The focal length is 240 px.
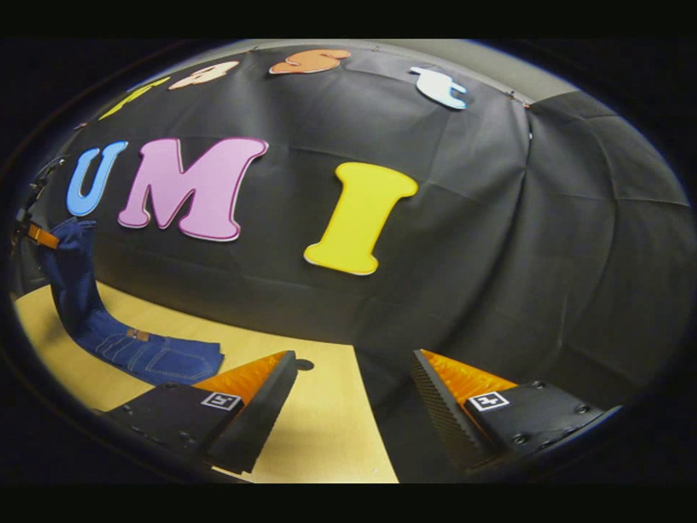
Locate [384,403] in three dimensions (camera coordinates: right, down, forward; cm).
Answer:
(12.3, 56.3, 65.6)

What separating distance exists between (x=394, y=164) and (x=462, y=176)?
0.16m

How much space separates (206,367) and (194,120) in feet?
2.00

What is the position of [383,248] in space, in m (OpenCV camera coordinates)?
(0.073, -0.032, 0.475)

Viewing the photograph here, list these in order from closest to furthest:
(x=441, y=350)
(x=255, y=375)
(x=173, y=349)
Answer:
1. (x=255, y=375)
2. (x=173, y=349)
3. (x=441, y=350)

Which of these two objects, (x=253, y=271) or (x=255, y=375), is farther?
(x=253, y=271)

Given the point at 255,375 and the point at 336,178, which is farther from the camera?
the point at 336,178

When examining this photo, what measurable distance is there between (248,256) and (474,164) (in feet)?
1.86

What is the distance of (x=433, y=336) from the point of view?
0.54 meters

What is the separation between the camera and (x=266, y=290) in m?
0.49

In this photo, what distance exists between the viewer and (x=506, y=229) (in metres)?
0.45

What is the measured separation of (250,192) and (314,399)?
488 millimetres

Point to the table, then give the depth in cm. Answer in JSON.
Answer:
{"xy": [324, 428], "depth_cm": 30.1}

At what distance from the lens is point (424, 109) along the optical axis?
1.396 ft

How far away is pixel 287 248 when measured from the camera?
1.517ft

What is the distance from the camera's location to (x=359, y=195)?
0.43 meters

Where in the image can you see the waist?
(168, 357)

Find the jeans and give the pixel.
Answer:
[106, 341]

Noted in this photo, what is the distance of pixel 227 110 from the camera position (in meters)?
0.35

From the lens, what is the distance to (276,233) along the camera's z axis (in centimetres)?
44.9
